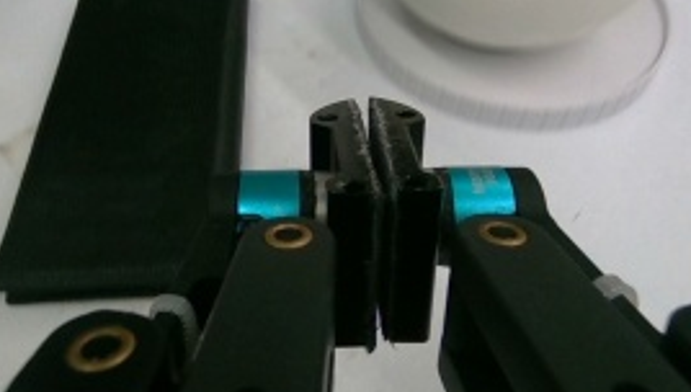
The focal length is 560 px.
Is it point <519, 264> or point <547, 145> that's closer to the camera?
point <519, 264>
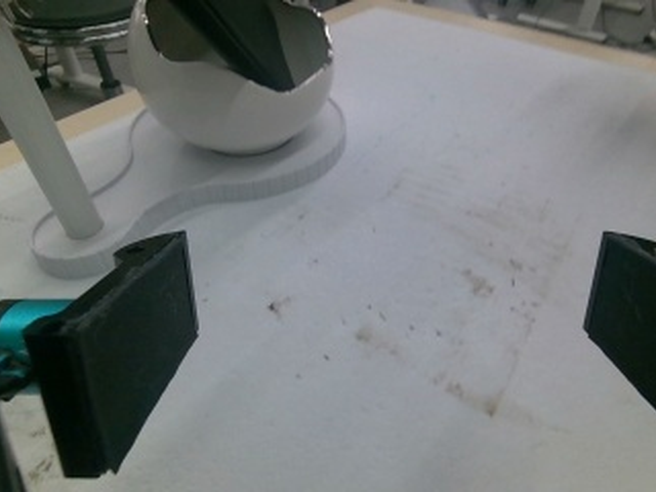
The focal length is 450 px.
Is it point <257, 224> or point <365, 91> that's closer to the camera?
point <257, 224>
